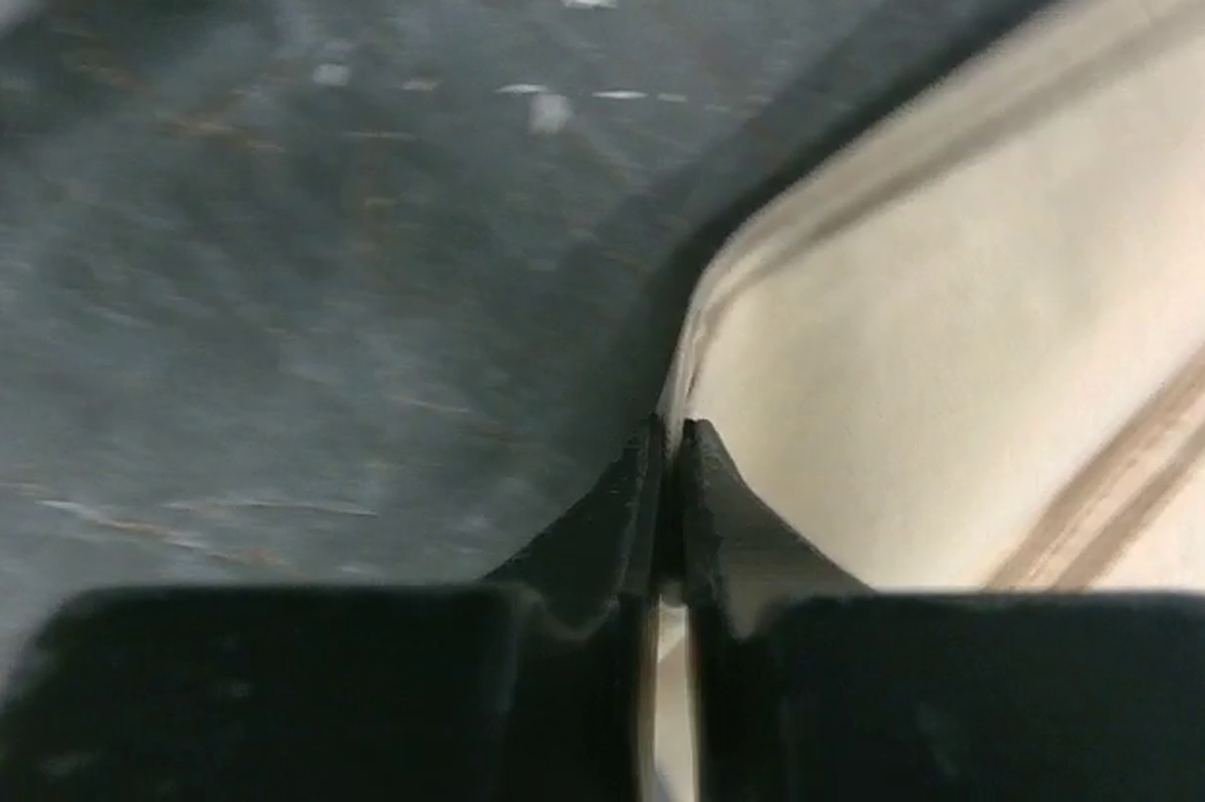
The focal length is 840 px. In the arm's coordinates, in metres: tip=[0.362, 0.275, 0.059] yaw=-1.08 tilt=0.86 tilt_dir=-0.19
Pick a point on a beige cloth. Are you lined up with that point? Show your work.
Beige cloth: pixel (954, 308)
Going straight down, the gripper lands at: (553, 375)
Offset right in the image ≈ 0.115 m
Offset up in the image ≈ 0.003 m
Image right, in the arm's axes = (cos(yaw), sin(yaw)) = (cos(-1.08), sin(-1.08)) = (0.471, -0.882)
Image up, in the arm's axes = (-sin(yaw), cos(yaw)) = (0.882, 0.471)
Move = offset right · image right + offset up · image up = 0.115 · (0.471, -0.882) + 0.003 · (0.882, 0.471) = (0.057, -0.100) m
New position = tip + move = (0.362, 0.275) + (0.057, -0.100) = (0.419, 0.175) m
Distance to move = √(0.057² + (-0.100)²) = 0.115 m
Lined up (within 0.02 m)? 0.115 ≥ 0.02, so no
